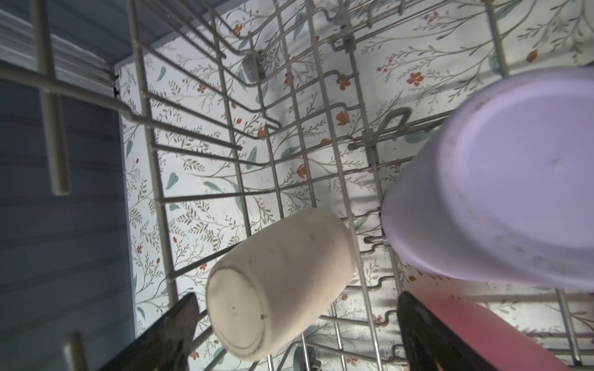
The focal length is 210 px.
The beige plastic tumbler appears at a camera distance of 4 in.
